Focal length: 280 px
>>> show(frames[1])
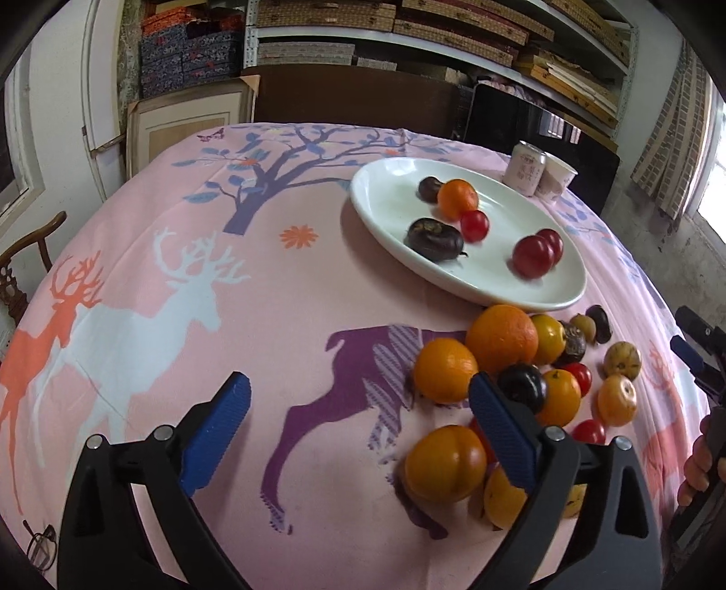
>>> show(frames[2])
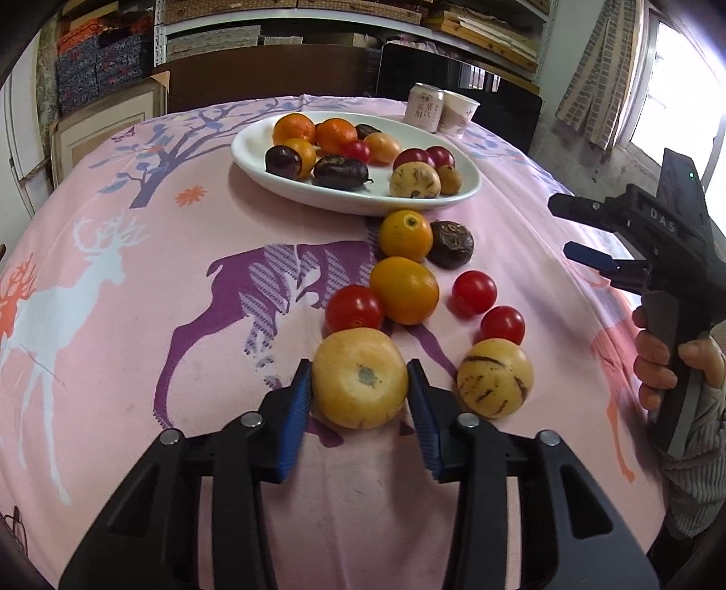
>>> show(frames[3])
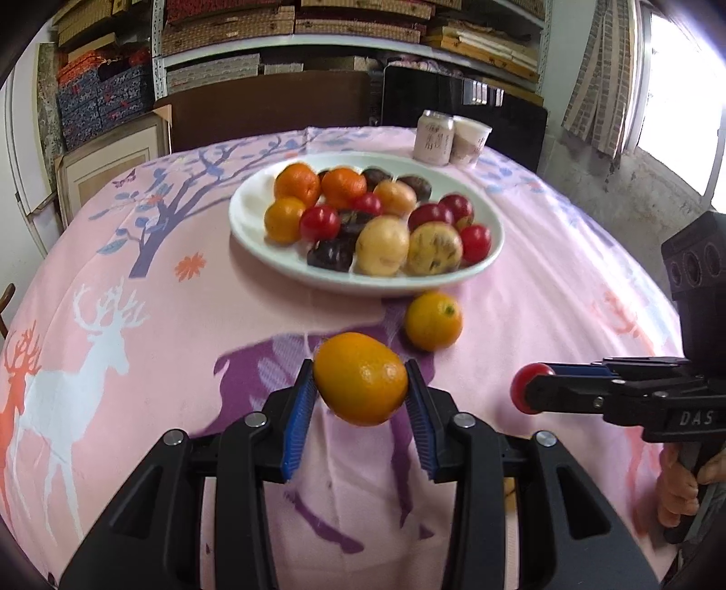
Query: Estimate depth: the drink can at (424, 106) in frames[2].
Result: 38.6cm
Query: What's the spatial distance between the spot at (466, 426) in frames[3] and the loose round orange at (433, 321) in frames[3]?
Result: 8.5cm
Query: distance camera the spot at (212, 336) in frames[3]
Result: 16.5cm
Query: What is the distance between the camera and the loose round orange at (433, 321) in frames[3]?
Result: 15.3cm
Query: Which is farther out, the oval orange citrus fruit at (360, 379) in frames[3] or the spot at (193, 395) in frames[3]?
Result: The spot at (193, 395) in frames[3]
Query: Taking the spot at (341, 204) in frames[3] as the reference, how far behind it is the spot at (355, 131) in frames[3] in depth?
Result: 26.5cm
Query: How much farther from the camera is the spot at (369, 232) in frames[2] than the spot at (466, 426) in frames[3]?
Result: 13.4cm
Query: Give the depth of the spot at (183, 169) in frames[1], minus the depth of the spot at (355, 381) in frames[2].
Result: 20.4cm
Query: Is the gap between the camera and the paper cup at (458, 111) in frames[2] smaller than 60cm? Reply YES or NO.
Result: YES
